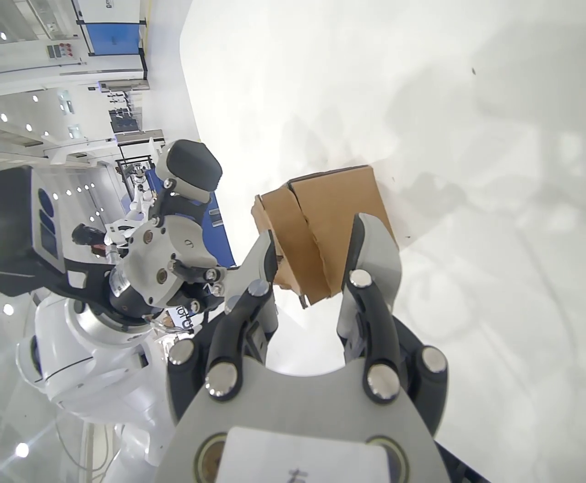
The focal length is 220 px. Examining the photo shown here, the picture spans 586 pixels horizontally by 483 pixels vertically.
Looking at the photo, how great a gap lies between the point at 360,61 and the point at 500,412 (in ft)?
0.946

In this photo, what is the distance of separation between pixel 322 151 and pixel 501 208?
0.152 meters

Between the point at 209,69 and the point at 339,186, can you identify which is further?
the point at 209,69

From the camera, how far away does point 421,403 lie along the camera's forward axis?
0.058 meters

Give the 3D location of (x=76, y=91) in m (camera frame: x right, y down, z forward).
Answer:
(-4.841, -3.037, 4.135)

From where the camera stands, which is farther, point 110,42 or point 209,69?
point 110,42

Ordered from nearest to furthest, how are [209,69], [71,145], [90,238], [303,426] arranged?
[303,426], [209,69], [90,238], [71,145]

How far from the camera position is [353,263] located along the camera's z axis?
9.6 centimetres

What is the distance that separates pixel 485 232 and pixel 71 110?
705.6 cm

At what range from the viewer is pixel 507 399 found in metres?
0.149

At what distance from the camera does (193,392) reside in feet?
0.199

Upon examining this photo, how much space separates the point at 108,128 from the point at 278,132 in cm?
662.0

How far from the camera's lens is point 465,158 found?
130 mm

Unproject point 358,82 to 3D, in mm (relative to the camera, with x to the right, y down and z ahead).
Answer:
(45, -119, 169)

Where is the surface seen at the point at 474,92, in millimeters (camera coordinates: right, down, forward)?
(95, -78, 116)

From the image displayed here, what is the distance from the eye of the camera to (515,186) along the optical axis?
0.115 m

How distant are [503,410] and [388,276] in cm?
17.7

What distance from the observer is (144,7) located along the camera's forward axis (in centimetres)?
329.3

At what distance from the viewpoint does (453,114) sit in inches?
5.03

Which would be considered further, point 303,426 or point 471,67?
point 471,67

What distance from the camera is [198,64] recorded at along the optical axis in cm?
42.3

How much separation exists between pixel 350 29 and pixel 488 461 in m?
0.381

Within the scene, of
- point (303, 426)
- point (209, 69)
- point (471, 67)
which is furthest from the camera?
point (209, 69)
